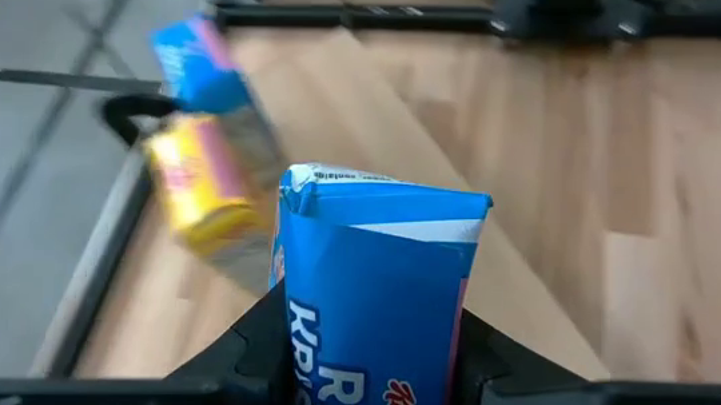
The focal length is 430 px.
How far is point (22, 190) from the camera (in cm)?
154.4
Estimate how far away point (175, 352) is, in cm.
36.2
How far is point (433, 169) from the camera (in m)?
0.327
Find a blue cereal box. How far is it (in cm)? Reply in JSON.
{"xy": [374, 243], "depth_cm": 6.4}
